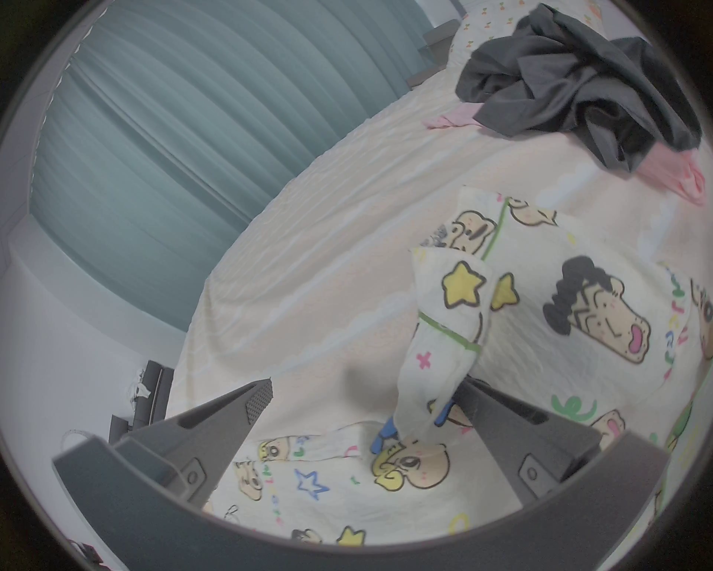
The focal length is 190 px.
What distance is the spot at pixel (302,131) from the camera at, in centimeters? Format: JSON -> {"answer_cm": 87.3}
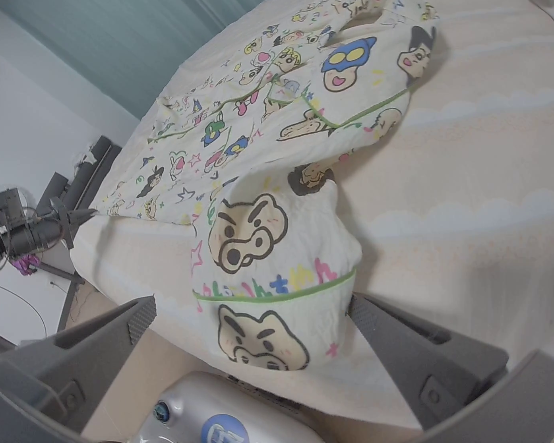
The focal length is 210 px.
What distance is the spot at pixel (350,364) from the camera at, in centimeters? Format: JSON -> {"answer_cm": 9.5}
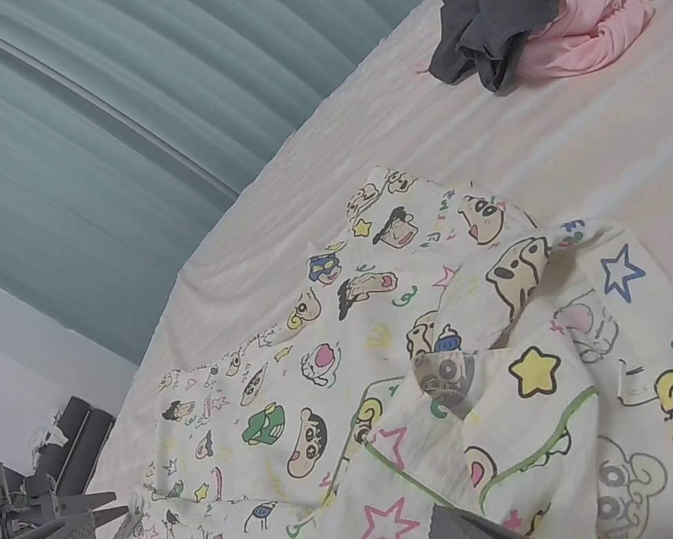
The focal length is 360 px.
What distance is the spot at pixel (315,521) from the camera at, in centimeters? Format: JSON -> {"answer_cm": 16.1}
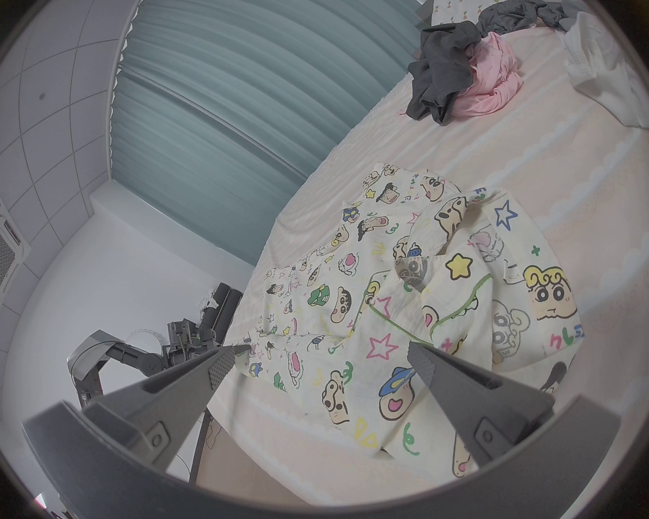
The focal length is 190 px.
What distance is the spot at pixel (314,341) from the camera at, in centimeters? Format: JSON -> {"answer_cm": 23.6}
